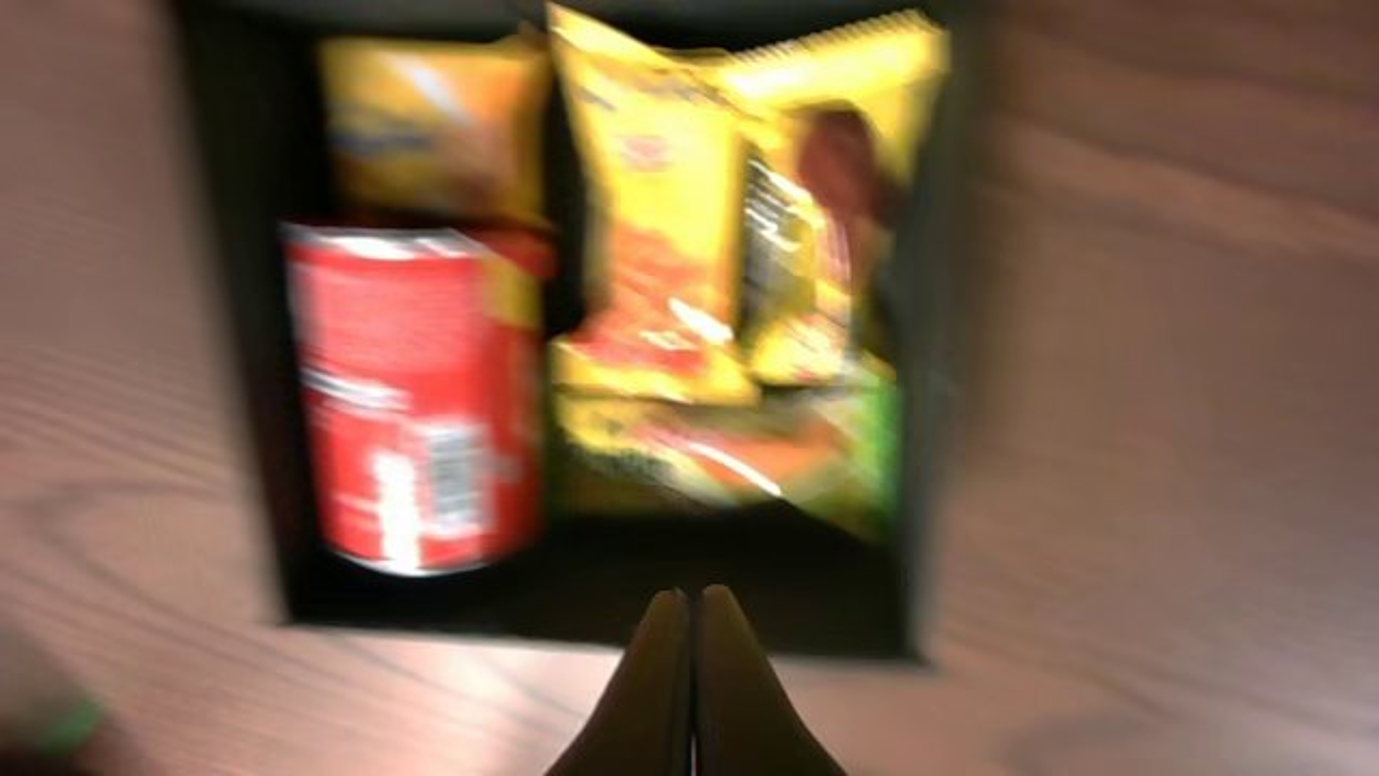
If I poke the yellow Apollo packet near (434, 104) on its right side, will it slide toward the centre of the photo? no
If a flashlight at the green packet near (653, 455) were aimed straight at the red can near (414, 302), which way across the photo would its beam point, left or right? left
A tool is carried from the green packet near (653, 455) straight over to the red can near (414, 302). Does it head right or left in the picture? left
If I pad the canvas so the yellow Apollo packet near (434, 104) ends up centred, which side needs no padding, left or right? right
